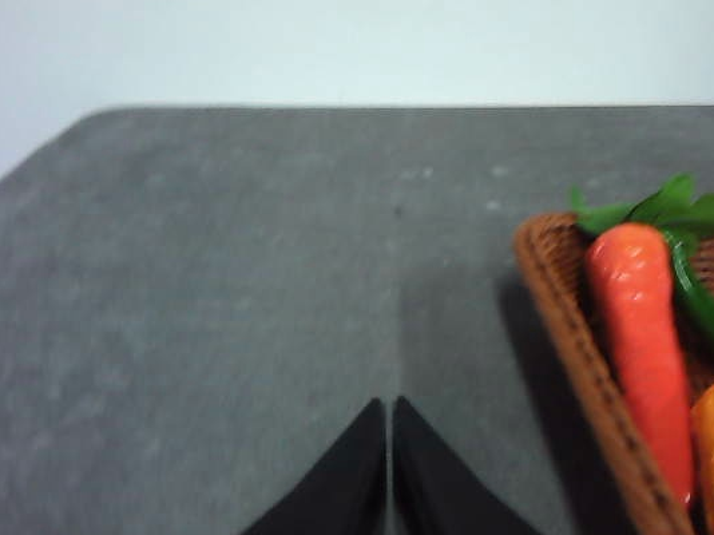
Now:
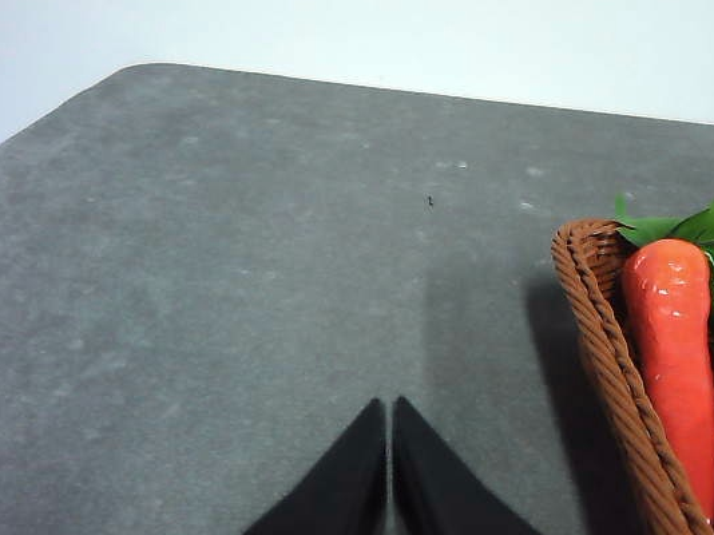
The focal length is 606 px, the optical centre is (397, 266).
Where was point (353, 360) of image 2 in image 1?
[331, 378]
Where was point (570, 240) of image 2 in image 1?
[529, 237]
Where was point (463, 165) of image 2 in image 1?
[428, 173]
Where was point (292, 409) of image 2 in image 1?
[273, 434]
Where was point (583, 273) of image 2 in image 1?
[544, 268]
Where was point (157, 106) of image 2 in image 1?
[120, 148]
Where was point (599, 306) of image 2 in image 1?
[563, 298]
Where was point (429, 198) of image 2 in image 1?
[397, 209]
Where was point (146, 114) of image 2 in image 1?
[110, 157]
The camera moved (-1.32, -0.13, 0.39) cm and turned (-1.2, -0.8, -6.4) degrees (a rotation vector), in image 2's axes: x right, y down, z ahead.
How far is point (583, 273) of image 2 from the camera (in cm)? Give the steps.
Match in image 1: (544, 268)
Lens distortion: small
Without the rotation = (544, 268) rotated by (1.2, 0.8, 6.4) degrees = (553, 272)
Shift in x = 553 - 583 = -30 px
Pixels from centre = 553 - 397 = 156 px
Depth = (focal length * move right - pixels from centre * move ahead) / shift = (606 * (-1.32) - 156 * 0.39) / (-30) = (-799.92 - 60.84) / (-30) = -860.76 / (-30) = 28.7 cm
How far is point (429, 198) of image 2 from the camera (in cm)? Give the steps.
Match in image 1: (397, 209)
Lens distortion: small
Without the rotation = (397, 209) rotated by (1.2, 0.8, 6.4) degrees = (413, 197)
Shift in x = 413 - 429 = -16 px
Pixels from centre = 413 - 397 = 16 px
Depth = (focal length * move right - pixels from centre * move ahead) / shift = (606 * (-1.32) - 16 * 0.39) / (-16) = (-799.92 - 6.24) / (-16) = -806.16 / (-16) = 50.4 cm
